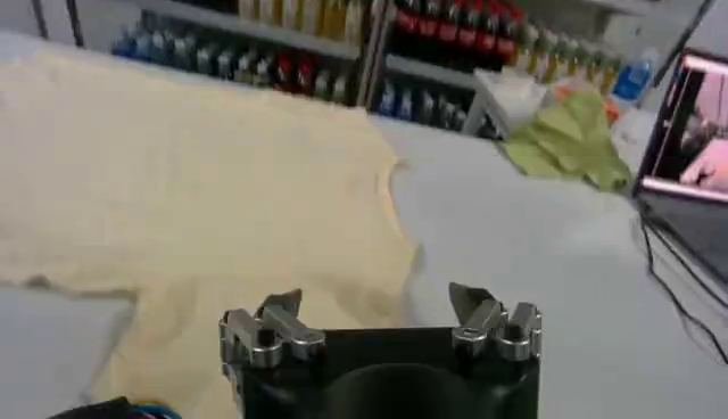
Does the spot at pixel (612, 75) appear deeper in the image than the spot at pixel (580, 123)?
Yes
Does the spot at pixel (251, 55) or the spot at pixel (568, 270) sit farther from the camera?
The spot at pixel (251, 55)
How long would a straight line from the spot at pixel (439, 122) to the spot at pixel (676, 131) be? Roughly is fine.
Roughly 89 centimeters
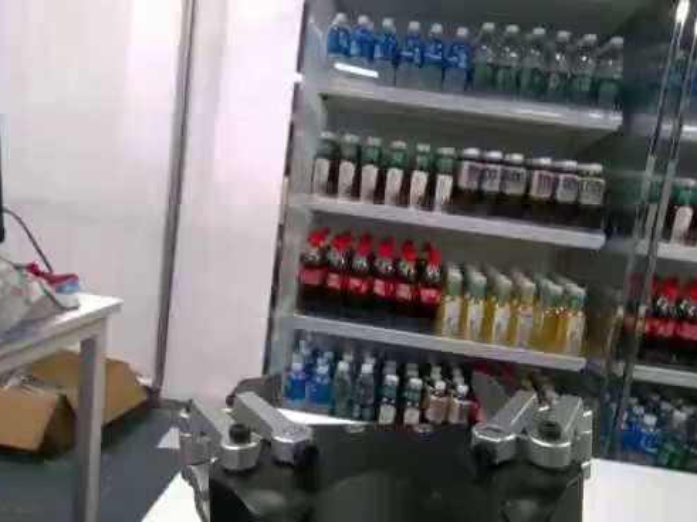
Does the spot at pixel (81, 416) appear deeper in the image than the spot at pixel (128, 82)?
No
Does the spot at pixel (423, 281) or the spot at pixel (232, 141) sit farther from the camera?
The spot at pixel (232, 141)
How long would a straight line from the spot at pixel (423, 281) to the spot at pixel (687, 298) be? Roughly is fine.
Roughly 77 centimeters
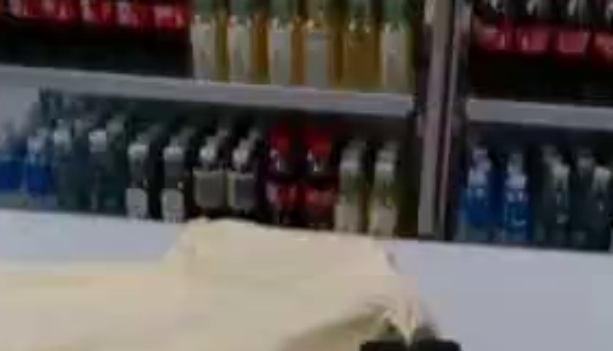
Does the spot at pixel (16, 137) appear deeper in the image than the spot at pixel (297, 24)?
Yes
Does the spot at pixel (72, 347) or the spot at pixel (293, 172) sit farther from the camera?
The spot at pixel (293, 172)
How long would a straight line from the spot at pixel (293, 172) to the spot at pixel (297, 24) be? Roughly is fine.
Roughly 29 centimeters
